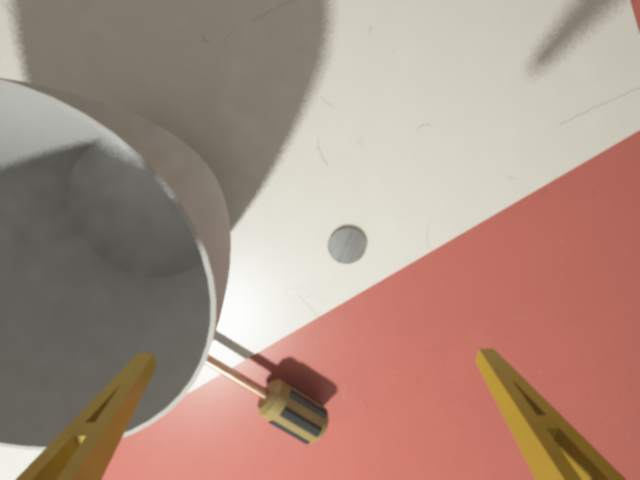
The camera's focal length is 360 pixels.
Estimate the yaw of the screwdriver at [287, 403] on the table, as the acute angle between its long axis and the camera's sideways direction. 40°
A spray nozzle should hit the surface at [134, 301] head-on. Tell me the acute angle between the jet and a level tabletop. 14°
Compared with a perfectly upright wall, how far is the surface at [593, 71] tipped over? 90°
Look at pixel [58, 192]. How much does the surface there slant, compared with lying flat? 74°
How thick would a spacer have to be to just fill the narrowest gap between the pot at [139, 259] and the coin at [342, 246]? 6cm
